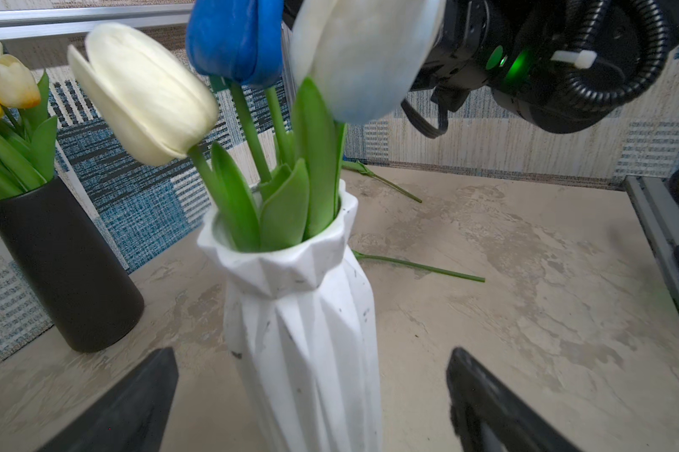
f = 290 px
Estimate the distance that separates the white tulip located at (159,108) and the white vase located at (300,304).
Taking depth into account, the white tulip located at (159,108) and the white vase located at (300,304) are 0.084 m apart.
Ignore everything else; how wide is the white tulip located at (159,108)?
The white tulip located at (159,108) is approximately 0.030 m in width.
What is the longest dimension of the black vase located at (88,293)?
In real life, the black vase located at (88,293) is about 0.209 m long.
